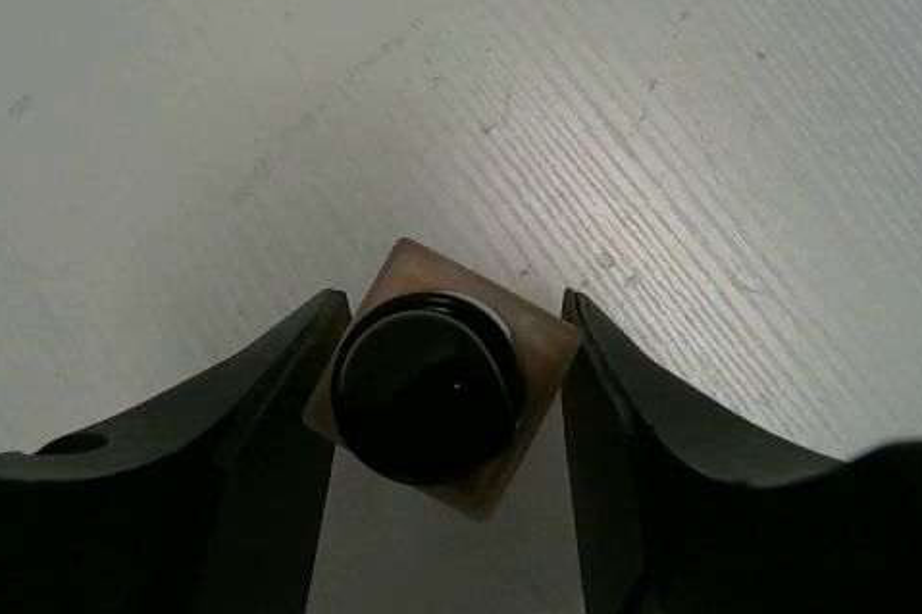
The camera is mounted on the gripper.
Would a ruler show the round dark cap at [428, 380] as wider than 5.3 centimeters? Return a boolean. false
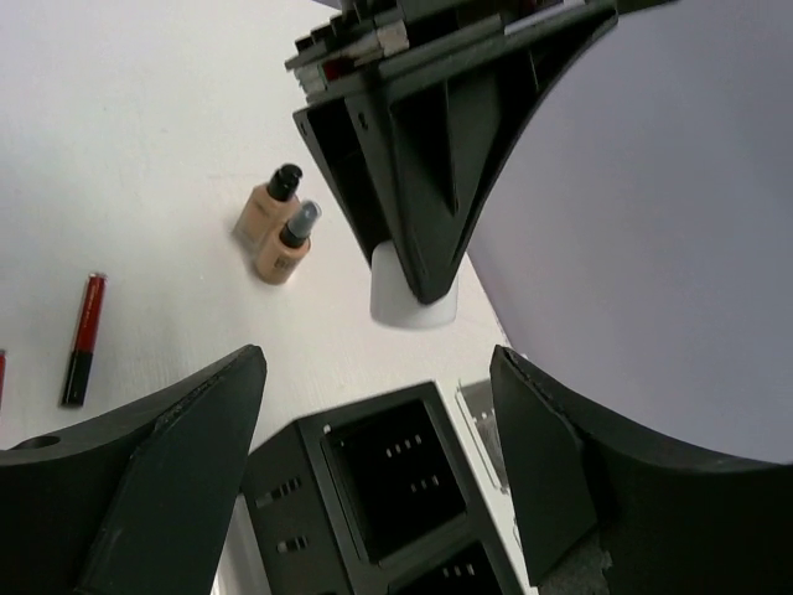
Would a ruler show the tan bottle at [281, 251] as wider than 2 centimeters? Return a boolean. true
